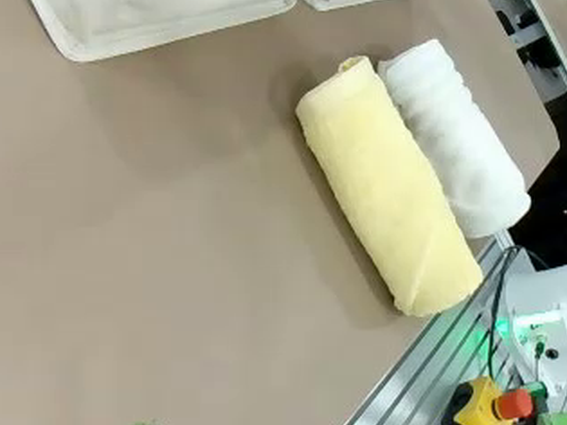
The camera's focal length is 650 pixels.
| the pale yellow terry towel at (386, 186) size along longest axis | 8.2 inches |
